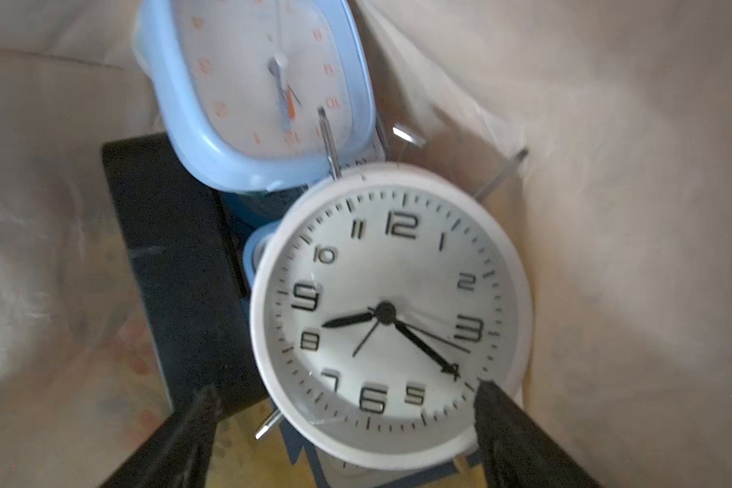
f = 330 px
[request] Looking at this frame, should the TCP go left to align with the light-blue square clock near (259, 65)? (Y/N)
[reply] Y
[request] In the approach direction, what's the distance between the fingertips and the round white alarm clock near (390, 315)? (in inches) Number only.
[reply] 1.4
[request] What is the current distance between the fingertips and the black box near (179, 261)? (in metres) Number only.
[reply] 0.109
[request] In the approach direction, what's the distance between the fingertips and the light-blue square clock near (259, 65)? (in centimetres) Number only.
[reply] 8.0
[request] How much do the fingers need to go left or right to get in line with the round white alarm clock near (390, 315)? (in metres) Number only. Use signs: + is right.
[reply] +0.019
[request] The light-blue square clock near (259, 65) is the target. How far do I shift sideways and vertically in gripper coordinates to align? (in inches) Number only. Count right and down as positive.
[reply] (-1.3, -3.3)
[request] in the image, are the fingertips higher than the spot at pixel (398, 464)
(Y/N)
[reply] Y
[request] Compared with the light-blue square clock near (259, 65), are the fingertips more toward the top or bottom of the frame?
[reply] bottom
